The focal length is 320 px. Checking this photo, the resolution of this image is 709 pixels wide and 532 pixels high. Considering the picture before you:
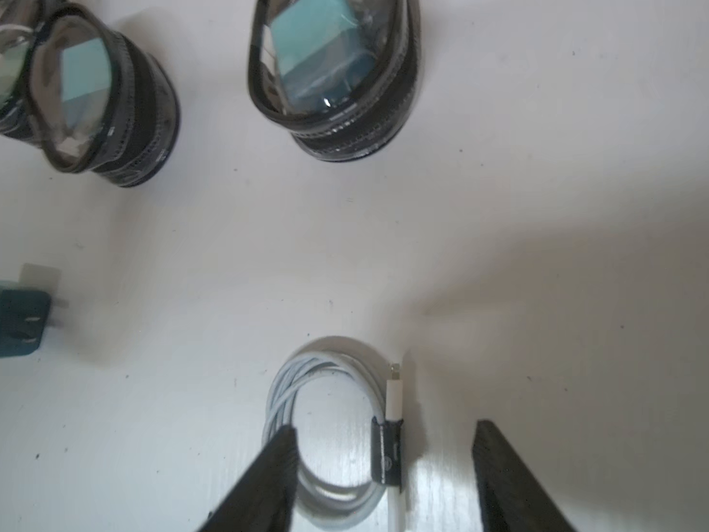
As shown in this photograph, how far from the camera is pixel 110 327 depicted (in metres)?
0.22

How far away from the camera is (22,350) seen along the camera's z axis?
234 mm

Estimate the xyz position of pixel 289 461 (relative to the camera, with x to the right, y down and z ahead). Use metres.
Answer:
(-0.017, 0.050, 0.091)

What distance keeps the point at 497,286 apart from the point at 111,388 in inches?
9.01

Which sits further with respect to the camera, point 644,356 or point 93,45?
point 93,45

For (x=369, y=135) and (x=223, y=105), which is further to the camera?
(x=223, y=105)

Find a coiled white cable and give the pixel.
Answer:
(329, 358)

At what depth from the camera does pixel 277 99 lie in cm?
15.0

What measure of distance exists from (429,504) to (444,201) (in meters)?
0.12

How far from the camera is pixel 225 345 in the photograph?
181 mm

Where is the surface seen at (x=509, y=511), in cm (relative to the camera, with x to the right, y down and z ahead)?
(3.4, 4.9, 6.8)

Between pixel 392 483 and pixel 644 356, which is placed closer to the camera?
pixel 644 356

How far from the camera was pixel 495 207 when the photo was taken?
0.14 metres

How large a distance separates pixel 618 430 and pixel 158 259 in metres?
0.24

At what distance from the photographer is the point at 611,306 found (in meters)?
0.12

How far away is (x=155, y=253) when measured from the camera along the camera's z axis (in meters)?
0.21

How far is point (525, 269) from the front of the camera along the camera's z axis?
128mm

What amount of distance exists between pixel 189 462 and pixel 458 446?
0.462ft
